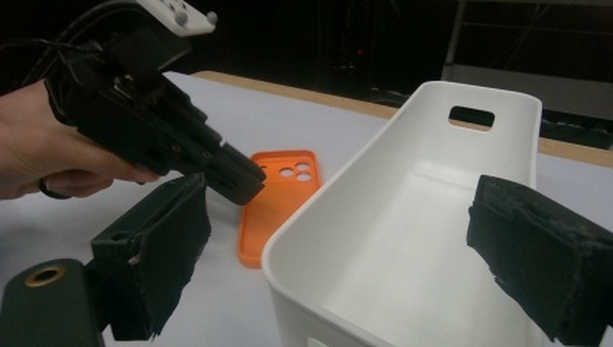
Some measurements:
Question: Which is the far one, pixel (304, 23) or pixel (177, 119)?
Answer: Depth comparison of pixel (304, 23) and pixel (177, 119): the farther is pixel (304, 23).

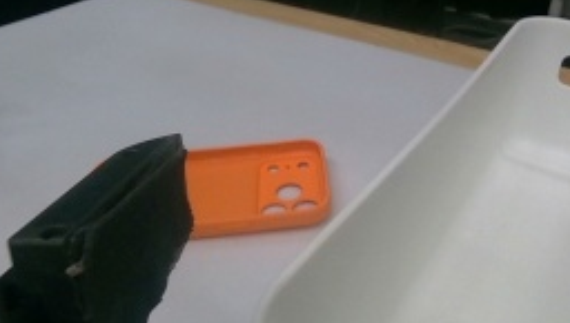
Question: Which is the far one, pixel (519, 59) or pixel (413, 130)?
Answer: Depth comparison of pixel (519, 59) and pixel (413, 130): the farther is pixel (413, 130).

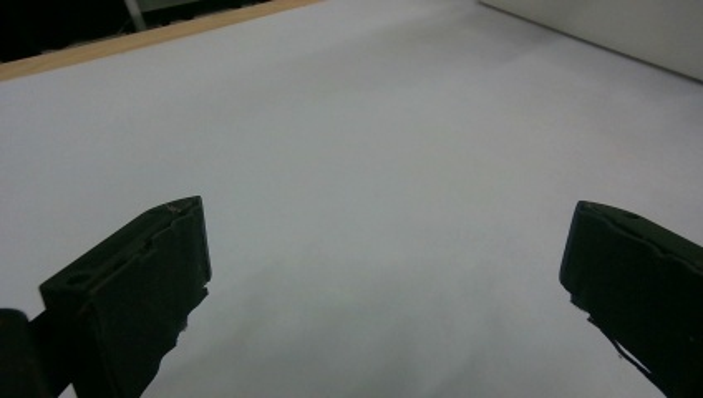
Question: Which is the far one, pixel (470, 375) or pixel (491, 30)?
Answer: Depth comparison of pixel (470, 375) and pixel (491, 30): the farther is pixel (491, 30).

